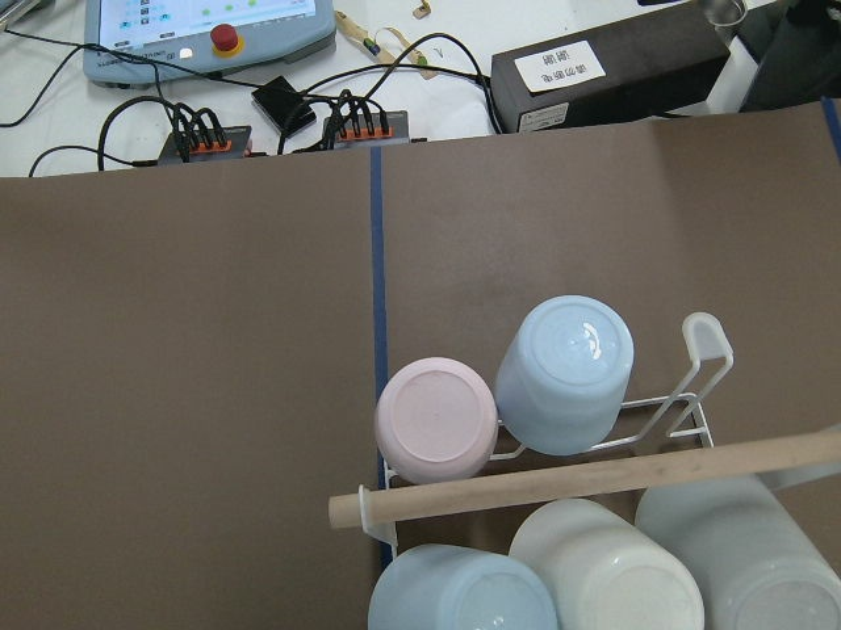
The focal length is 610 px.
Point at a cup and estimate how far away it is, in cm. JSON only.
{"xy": [565, 370], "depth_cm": 29.7}
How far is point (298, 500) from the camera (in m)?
0.436
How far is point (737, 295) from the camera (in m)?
0.475
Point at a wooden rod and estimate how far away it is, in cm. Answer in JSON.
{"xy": [635, 473], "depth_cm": 26.2}
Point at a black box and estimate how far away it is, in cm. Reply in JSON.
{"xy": [661, 58], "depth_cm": 61.1}
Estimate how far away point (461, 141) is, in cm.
54.4
